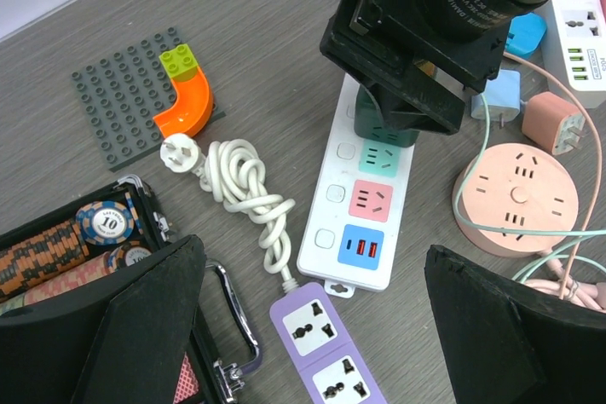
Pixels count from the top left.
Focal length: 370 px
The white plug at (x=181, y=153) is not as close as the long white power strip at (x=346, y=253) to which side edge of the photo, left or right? right
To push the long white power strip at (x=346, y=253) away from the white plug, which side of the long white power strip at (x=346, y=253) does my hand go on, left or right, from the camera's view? left
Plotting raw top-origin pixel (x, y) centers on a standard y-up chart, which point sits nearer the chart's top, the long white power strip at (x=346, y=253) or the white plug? the long white power strip
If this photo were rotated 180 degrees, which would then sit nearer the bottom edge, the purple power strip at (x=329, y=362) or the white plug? the white plug
